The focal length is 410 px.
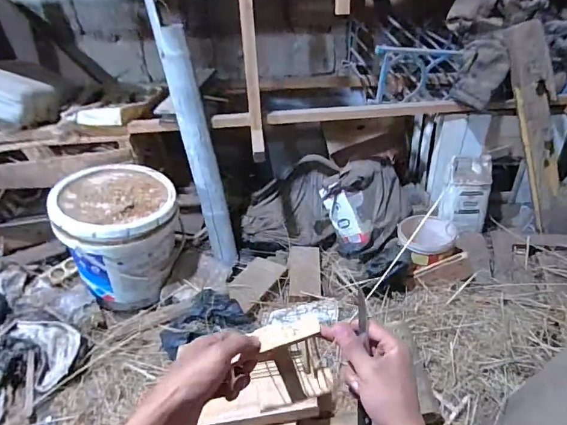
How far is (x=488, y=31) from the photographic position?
1190 millimetres

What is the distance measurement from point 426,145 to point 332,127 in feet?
1.21

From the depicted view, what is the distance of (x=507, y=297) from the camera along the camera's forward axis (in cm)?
106.5

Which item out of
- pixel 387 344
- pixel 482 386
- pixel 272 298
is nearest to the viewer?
pixel 387 344

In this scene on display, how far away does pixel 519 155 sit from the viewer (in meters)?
1.33

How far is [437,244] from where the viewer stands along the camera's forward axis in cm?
123.1

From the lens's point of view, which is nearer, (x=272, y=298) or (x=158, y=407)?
(x=158, y=407)

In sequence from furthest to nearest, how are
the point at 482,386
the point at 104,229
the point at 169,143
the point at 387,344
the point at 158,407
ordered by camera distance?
1. the point at 169,143
2. the point at 104,229
3. the point at 482,386
4. the point at 387,344
5. the point at 158,407

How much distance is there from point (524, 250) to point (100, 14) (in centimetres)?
166.1

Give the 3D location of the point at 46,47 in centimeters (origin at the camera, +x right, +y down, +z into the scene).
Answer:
(-80.7, -57.2, 159.5)

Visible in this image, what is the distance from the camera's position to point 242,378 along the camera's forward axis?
432 mm

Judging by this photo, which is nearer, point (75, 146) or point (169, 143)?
point (75, 146)

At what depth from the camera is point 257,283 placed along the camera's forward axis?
4.116 ft

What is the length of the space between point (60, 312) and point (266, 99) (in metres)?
1.05

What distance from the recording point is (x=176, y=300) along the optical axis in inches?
49.34

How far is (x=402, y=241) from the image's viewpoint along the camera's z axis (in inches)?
48.14

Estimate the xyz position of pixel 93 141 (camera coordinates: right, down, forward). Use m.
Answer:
(-0.523, -0.199, 1.265)

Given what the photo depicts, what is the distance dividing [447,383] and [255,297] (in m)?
0.57

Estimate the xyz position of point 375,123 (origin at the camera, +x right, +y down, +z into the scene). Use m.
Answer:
(0.363, -0.346, 1.576)

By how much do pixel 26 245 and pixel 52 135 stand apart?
408 mm

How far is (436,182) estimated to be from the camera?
1.41 m

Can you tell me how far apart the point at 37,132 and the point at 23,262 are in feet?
1.26

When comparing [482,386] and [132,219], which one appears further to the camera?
[132,219]
